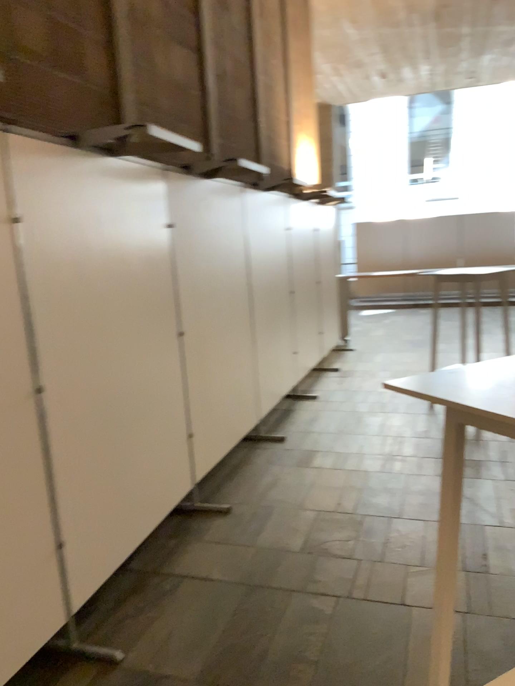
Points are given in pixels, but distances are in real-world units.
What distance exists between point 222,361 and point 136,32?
6.62 ft

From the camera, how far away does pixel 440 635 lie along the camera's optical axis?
1.39 metres

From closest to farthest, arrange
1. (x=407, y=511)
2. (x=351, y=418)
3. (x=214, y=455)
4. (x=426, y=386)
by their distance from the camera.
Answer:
(x=426, y=386) < (x=407, y=511) < (x=214, y=455) < (x=351, y=418)

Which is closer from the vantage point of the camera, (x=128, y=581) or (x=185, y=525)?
(x=128, y=581)

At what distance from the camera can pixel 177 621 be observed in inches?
93.8

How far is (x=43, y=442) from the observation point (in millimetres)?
2080

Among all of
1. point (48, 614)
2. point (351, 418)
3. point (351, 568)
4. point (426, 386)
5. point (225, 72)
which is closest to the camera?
point (426, 386)

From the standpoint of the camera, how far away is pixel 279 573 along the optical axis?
2666 mm

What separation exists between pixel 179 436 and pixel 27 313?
1468mm

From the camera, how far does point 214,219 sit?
371 cm

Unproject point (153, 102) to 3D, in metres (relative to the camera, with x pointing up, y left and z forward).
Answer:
(1.41, 0.62, 3.48)

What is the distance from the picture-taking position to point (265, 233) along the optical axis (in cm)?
447

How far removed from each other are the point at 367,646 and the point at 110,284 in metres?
1.78

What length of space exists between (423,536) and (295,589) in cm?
80

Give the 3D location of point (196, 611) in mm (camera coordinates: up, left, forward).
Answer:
(-1167, 256, 2441)

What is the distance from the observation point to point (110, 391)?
8.31 ft

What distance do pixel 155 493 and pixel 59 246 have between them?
1421 millimetres

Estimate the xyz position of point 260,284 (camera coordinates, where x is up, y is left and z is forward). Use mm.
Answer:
(387, -29, 4336)

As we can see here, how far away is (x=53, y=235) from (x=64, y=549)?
1.19 meters

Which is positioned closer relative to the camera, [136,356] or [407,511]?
[136,356]

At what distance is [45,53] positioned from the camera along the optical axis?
2.49 meters

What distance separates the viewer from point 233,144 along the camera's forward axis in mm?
4309

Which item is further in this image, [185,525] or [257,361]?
[257,361]
